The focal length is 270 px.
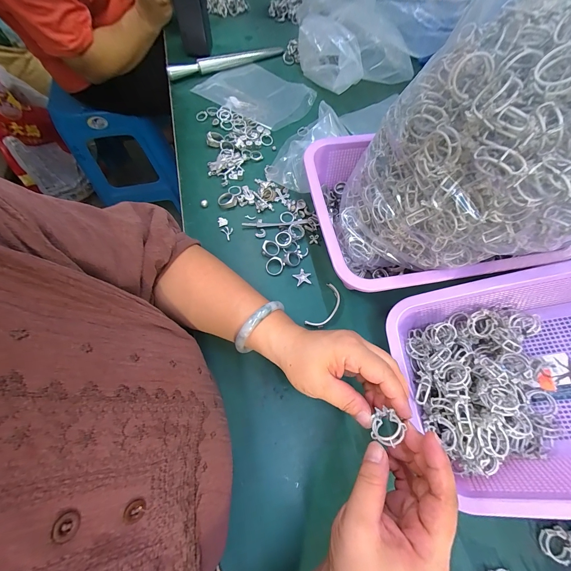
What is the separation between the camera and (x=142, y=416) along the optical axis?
188mm

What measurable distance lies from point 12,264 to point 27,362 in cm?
5.5

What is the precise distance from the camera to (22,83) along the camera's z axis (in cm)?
101.0

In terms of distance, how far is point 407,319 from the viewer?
0.32 m

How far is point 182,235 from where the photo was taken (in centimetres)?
30.8

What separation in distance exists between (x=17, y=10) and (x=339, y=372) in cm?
84.4

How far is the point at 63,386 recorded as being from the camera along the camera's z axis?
0.523 feet

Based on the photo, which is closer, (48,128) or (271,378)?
(271,378)

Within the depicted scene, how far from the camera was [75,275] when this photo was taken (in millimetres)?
178

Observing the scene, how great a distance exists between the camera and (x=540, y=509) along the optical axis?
0.695ft

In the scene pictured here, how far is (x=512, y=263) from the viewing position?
30.3cm

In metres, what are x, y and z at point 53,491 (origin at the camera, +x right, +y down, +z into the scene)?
(-0.126, 0.112, 0.147)

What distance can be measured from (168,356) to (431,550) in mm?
227

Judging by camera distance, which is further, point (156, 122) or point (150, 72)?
point (156, 122)

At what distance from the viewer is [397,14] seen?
0.49 metres

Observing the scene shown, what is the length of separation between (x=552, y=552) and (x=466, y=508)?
135 mm

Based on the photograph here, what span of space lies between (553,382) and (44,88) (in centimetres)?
172.4

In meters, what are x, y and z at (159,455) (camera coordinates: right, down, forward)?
(-0.089, 0.120, 0.191)

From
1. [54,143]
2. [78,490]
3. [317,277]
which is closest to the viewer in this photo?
[78,490]

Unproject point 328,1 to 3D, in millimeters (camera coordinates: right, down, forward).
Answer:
(86, -573, 547)

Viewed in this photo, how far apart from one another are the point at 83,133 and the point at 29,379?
103.0cm

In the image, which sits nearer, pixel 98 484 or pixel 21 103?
pixel 98 484

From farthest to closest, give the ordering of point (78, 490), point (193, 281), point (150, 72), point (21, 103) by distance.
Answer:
point (21, 103), point (150, 72), point (193, 281), point (78, 490)
